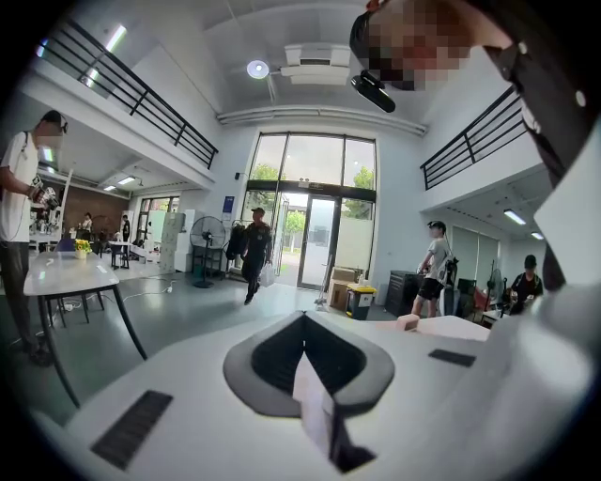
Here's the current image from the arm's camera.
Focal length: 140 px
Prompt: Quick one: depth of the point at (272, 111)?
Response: 3.22 m

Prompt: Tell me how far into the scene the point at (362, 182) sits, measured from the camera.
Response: 3.58 m

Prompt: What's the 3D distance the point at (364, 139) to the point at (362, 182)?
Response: 1.52 m

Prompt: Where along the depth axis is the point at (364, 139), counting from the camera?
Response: 3.59 m

